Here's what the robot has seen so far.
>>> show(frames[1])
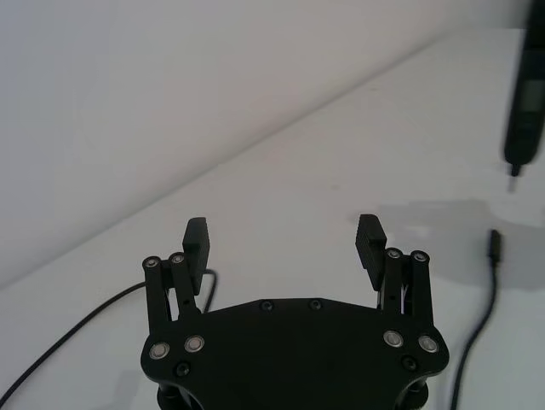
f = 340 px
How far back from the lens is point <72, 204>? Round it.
41 cm
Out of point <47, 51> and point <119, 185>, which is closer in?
Point <47, 51>
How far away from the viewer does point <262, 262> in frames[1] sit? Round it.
37 cm
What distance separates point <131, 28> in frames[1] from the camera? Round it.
39 cm
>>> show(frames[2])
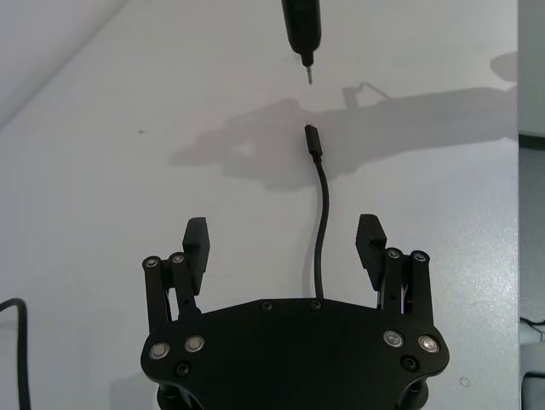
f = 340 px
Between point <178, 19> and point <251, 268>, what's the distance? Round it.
40 cm
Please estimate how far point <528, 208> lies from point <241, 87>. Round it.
132 cm
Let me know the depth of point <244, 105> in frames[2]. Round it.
35 cm
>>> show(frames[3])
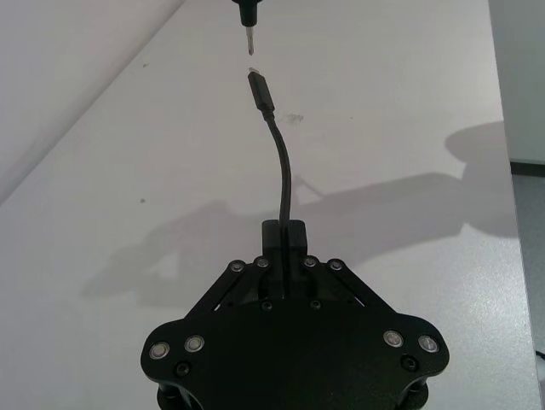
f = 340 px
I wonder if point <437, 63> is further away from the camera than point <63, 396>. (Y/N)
Y
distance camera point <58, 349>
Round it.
28 cm
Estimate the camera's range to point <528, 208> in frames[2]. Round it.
123 cm
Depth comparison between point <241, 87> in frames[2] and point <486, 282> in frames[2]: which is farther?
Point <241, 87> in frames[2]
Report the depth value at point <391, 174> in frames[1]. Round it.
42 cm
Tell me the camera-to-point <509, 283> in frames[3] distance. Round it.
23 cm
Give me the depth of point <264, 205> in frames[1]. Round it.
45 cm
